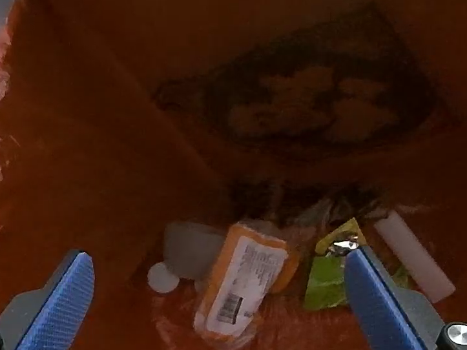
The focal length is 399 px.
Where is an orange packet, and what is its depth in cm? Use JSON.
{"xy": [244, 284], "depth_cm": 36.1}
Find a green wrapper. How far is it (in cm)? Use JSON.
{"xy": [325, 284], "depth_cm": 36.4}
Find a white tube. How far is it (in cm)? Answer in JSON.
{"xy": [413, 265], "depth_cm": 37.2}
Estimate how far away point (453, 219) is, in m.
0.346
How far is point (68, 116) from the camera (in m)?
0.189
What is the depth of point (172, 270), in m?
0.371
